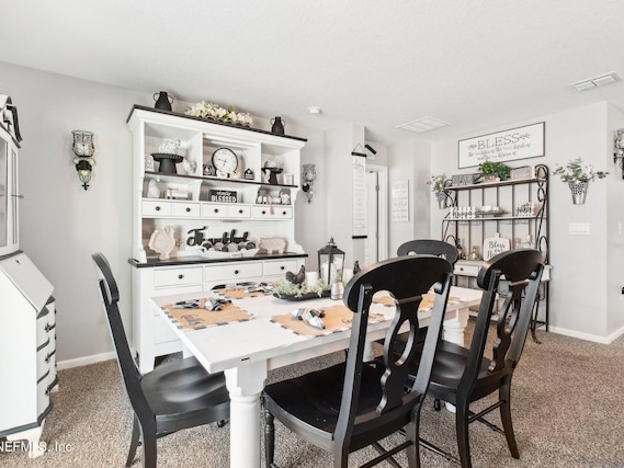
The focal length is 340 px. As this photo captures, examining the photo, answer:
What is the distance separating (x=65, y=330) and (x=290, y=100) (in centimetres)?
284

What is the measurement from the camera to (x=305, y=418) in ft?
4.07

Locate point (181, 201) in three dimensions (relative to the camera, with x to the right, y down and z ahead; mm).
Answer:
(-1168, -293, 3021)

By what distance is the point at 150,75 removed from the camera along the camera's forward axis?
8.97 ft

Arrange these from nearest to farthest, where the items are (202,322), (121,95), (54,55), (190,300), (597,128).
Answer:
(202,322), (190,300), (54,55), (121,95), (597,128)

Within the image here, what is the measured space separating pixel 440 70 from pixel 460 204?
2.40 metres

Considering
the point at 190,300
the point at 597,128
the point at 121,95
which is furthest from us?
the point at 597,128

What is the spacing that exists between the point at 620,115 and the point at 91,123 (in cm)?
515

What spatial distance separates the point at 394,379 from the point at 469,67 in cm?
253

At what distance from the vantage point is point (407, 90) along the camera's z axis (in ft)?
10.3

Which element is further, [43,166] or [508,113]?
[508,113]

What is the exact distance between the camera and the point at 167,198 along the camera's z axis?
118 inches

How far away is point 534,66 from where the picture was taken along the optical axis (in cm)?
270

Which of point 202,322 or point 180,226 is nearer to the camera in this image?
point 202,322

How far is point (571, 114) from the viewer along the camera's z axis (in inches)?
146

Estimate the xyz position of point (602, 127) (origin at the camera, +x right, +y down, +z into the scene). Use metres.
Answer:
(2.86, -1.05, 3.48)

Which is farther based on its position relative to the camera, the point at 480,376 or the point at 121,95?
the point at 121,95

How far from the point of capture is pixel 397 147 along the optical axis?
499 centimetres

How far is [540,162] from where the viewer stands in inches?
156

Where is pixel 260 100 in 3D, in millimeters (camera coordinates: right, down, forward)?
(-507, -1304, 3325)

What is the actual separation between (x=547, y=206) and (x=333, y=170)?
2426mm

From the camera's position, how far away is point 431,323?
1.31m

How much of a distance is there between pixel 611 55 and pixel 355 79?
1818 mm
